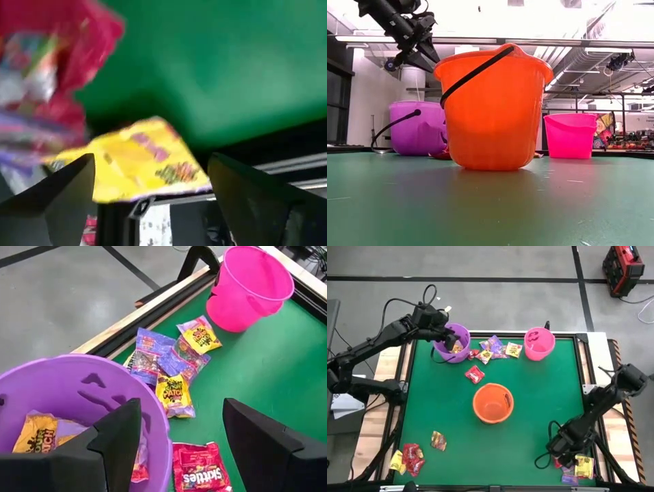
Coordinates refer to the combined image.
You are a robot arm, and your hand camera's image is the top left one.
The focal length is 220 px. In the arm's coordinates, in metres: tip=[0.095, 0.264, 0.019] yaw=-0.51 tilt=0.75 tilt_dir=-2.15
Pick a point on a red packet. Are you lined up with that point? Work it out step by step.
Red packet: pixel (13, 55)
Where the gripper would land if it went straight down: (155, 155)
Gap right in the image ~ -0.046 m
Gap up in the image ~ 0.057 m
Image right, in the arm's axes = (cos(yaw), sin(yaw)) = (cos(-0.51), sin(-0.51)) = (0.873, -0.488)
Image up, in the arm's axes = (-sin(yaw), cos(yaw)) = (0.488, 0.873)
Move = gap right * image right + gap up * image up = -0.046 * (0.873, -0.488) + 0.057 * (0.488, 0.873) = (-0.012, 0.072) m
Target = tip + move = (0.095, 0.264) + (-0.012, 0.072) = (0.083, 0.336) m
Length of the move = sqrt((-0.012)**2 + 0.072**2) = 0.073 m
Lined up (within 0.02 m)? 0.073 >= 0.02, so no
